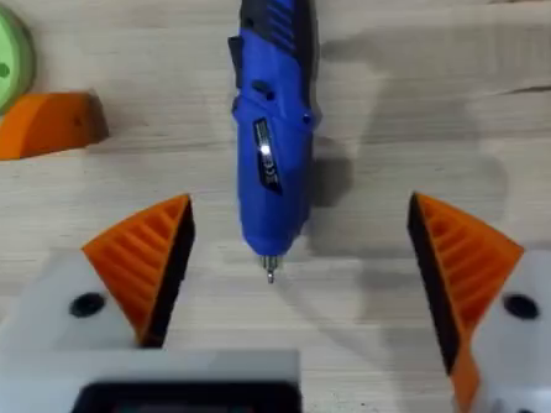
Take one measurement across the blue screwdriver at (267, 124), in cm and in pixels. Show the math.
Actual span ≈ 5.3 cm
Opposite edges: (236, 125), (315, 123)
Span in the image = √((315 − 236)² + (125 − 123)²) = 79 px
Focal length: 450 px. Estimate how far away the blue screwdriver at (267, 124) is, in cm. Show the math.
Distance from the camera = focal length × actual span / span in the image = 450 × 5.3 / 79 = 30.2 cm
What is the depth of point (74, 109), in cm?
31.7
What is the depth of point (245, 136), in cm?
29.8
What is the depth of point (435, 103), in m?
0.321
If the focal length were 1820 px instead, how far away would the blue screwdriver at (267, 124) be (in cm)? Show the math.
Distance from the camera = focal length × actual span / span in the image = 1820 × 5.3 / 79 = 122.1 cm
